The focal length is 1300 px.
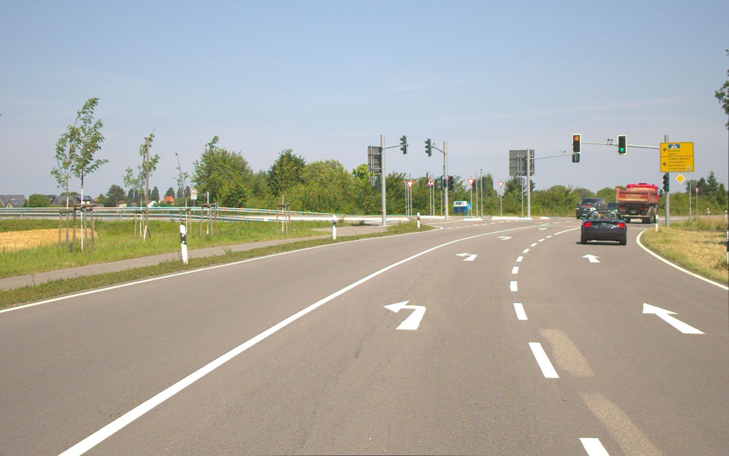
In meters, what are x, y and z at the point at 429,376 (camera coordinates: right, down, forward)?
(0.60, 1.36, 11.58)

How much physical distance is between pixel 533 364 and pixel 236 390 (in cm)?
335

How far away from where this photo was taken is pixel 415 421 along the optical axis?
29.9 ft

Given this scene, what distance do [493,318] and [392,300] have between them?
331cm

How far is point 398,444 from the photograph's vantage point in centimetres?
837

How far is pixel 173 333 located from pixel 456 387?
16.9ft

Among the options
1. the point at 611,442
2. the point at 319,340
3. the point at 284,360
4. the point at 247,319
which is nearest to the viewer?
the point at 611,442

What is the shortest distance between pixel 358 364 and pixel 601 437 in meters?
4.18

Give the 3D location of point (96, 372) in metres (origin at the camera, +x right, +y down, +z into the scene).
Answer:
(-2.37, 1.33, 11.63)

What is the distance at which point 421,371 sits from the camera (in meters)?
12.0

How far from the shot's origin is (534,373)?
11923 millimetres

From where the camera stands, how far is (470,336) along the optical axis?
15295 millimetres

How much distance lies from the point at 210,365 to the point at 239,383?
125 centimetres

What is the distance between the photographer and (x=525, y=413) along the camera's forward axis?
374 inches

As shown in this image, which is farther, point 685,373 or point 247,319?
point 247,319

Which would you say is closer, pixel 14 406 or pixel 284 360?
pixel 14 406

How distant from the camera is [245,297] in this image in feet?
68.7

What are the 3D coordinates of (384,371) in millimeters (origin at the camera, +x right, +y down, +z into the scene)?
(204, 1356, 12024)

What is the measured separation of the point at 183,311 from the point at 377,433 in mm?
9918

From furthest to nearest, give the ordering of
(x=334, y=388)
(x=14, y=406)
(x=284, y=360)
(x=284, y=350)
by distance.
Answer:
(x=284, y=350) → (x=284, y=360) → (x=334, y=388) → (x=14, y=406)

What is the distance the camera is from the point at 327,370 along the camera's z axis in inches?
464

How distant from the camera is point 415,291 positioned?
75.7 ft

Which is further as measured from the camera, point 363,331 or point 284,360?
point 363,331
